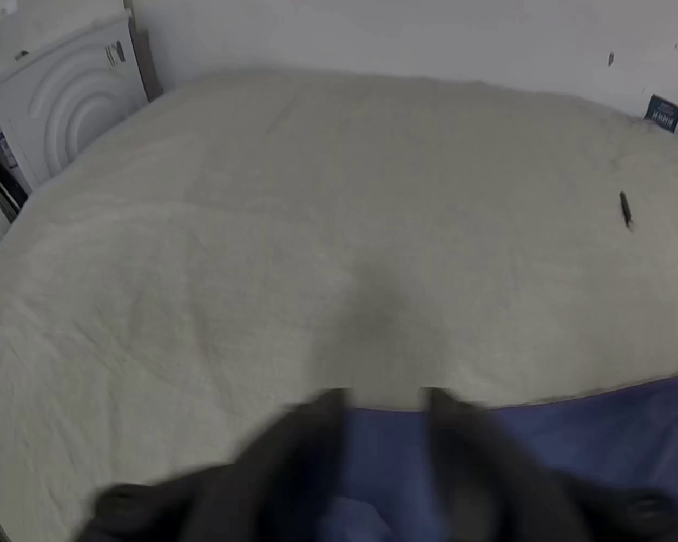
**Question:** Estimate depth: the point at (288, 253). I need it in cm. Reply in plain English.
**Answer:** The z-distance from the camera to the point at (288, 253) is 30.4 cm.

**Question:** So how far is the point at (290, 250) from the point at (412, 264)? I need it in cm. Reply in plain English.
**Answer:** From the point at (290, 250) to the point at (412, 264) it is 12.2 cm.

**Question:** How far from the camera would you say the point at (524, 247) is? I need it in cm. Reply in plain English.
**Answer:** From where the picture was taken, the point at (524, 247) is about 28.7 cm away.

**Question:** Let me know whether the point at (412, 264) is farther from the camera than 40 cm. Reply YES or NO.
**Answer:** NO

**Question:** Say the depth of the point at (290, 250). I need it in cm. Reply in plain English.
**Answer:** Measured from the camera, the point at (290, 250) is 30.7 cm away.

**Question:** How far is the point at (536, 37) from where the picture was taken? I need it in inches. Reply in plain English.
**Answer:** The point at (536, 37) appears at a camera distance of 22.8 in.

